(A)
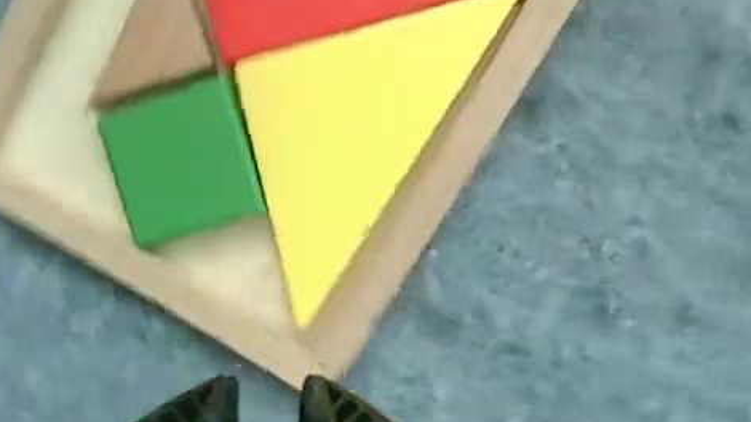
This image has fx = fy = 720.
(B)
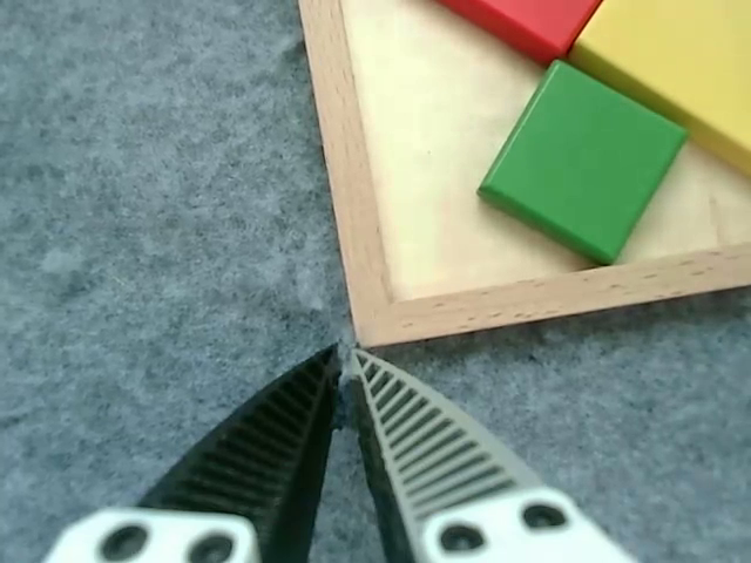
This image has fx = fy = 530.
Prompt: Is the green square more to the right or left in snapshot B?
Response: right

